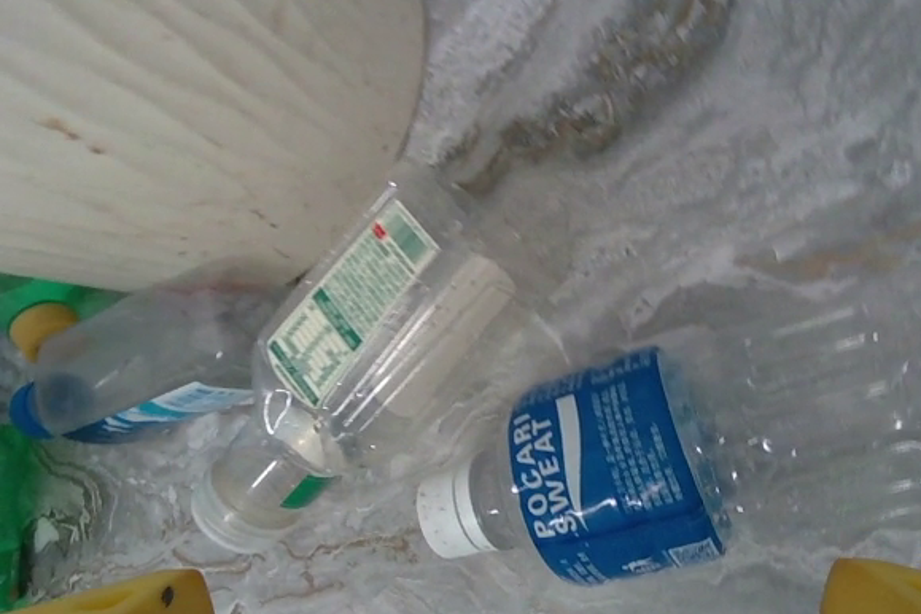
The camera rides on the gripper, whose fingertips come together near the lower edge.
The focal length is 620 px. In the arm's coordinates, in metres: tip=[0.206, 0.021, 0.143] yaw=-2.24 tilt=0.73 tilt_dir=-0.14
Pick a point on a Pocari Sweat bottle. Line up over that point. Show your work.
Pocari Sweat bottle: pixel (621, 463)
Where the gripper would land: (635, 542)
Offset right in the image ≈ -0.001 m
Offset up in the image ≈ 0.019 m
Image right, in the arm's axes = (cos(yaw), sin(yaw)) = (cos(-2.24), sin(-2.24)) = (-0.620, -0.784)
Image up, in the arm's axes = (-sin(yaw), cos(yaw)) = (0.784, -0.620)
Move = offset right × image right + offset up × image up = -0.001 × (-0.620, -0.784) + 0.019 × (0.784, -0.620) = (0.016, -0.011) m
Target = tip + move = (0.206, 0.021) + (0.016, -0.011) = (0.222, 0.010) m
Distance to move = √(0.016² + (-0.011)²) = 0.019 m
Lined up already (within 0.02 m)? 0.019 < 0.02, so yes
